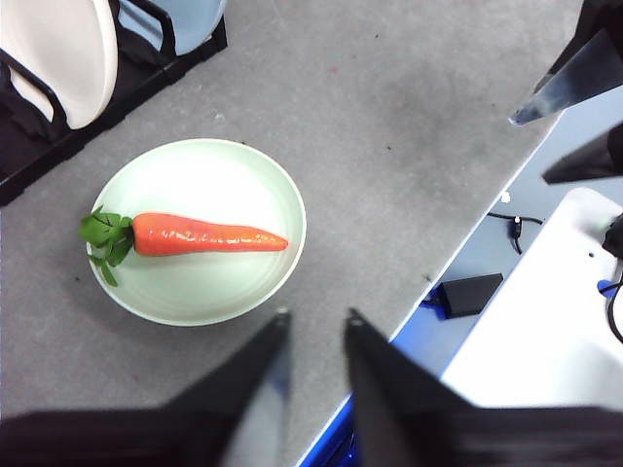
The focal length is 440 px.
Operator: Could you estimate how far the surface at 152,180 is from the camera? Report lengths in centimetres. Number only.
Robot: 44.4
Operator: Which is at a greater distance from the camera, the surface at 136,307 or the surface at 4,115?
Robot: surface at 4,115
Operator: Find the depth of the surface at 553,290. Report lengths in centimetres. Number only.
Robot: 42.8
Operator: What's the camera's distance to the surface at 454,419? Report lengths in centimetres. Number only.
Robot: 6.0
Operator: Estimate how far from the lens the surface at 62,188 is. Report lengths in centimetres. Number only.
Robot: 45.1
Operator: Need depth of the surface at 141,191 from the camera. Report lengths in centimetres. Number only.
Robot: 43.8
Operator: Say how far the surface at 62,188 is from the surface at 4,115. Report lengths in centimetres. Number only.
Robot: 10.9
